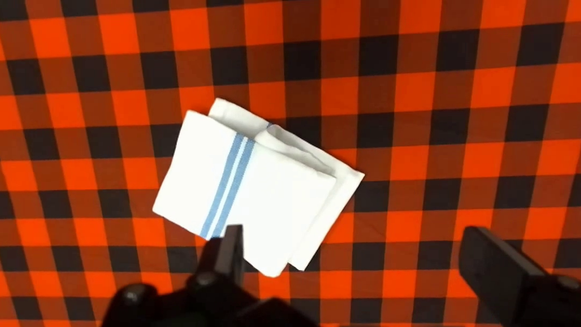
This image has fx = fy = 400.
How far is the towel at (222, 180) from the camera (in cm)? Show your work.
Actual size: about 18.3 cm
Edge pixels: (174, 153), (309, 228)
Size in pixels = sqrt((309 - 174)^2 + (228 - 153)^2) = 154 px
Depth = focal length * actual size / size in pixels = 400 * 18.3 / 154 = 47.5 cm
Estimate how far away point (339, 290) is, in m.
0.528
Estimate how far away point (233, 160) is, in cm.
45.3
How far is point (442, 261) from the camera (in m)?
0.502
